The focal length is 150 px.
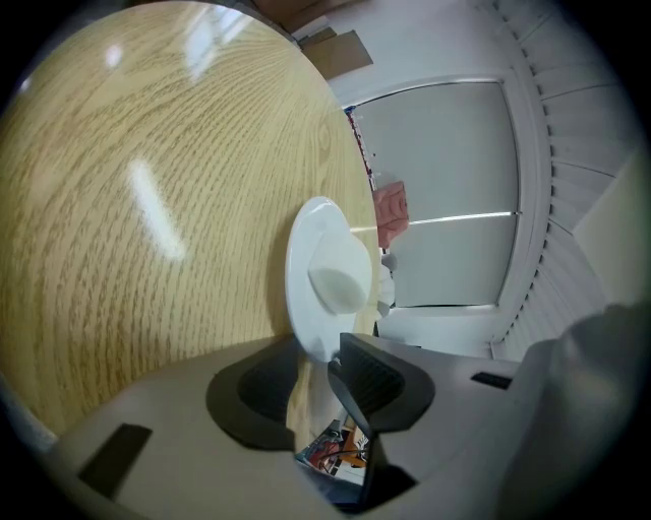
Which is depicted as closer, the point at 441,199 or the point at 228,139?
the point at 228,139

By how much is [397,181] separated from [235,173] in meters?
2.10

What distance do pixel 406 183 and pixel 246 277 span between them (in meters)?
2.13

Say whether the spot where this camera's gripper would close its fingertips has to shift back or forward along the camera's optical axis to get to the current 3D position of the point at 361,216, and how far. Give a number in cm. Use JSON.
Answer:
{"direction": "forward", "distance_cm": 18.4}

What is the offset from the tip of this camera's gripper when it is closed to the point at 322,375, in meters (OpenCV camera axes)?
(-0.007, 0.060, 0.020)

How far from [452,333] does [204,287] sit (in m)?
3.63

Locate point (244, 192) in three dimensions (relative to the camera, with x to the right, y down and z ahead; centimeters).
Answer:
(-4.1, -3.6, 7.2)

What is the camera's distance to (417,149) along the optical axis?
1.39 metres

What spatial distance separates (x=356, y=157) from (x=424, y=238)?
207.3 cm

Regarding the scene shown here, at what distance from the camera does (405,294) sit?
2476 millimetres

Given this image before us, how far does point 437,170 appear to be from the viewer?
141.0 cm

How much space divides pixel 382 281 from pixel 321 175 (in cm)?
224.1

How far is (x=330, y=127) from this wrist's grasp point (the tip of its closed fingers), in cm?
26.3

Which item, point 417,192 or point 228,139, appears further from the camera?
point 417,192

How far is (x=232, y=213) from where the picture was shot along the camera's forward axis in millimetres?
66

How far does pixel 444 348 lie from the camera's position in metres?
2.47

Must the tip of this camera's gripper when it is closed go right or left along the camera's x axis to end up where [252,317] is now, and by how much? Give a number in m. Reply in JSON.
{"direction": "left", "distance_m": 0.044}

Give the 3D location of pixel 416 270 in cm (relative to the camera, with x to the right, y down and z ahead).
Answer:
(147.4, 16.5, 218.3)

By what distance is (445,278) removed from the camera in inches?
80.52

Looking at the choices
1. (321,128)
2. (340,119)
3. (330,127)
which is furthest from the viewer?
(340,119)

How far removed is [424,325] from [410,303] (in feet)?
1.73

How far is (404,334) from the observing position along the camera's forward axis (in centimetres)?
268.4

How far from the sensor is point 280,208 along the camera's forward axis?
9.6 centimetres

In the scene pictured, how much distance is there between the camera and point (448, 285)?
6.799 feet

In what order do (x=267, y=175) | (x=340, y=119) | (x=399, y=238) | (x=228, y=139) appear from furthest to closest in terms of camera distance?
(x=399, y=238), (x=340, y=119), (x=267, y=175), (x=228, y=139)

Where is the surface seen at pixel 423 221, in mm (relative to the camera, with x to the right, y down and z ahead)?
(1345, -510, 1794)

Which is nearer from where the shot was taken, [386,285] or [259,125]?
[259,125]
